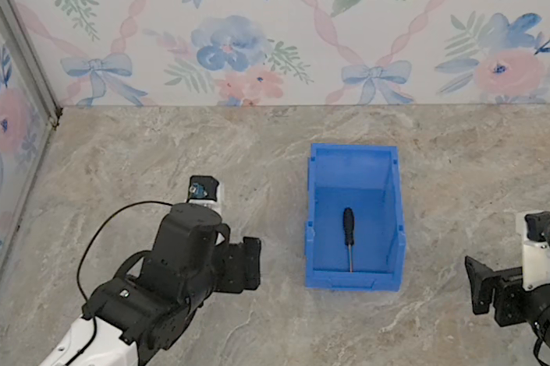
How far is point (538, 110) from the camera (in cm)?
122.6
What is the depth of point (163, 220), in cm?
59.9
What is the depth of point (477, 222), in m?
1.053
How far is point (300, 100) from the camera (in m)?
1.240
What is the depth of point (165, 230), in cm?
59.9
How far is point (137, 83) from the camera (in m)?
1.212
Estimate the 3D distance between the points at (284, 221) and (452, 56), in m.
0.474
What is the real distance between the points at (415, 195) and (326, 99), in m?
0.296
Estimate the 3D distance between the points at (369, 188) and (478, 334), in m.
0.310
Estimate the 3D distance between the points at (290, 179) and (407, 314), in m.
0.336
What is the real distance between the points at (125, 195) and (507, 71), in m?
0.794
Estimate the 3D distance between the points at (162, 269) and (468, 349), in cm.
53.8
